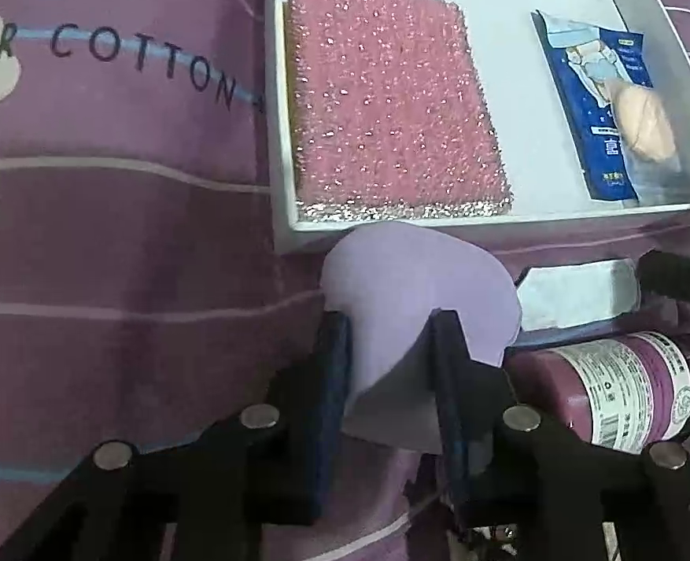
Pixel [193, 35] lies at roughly 155 mm from the camera.
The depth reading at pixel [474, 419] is 85 mm.
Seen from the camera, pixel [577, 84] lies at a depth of 236 mm.
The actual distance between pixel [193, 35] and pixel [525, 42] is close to 184 mm.
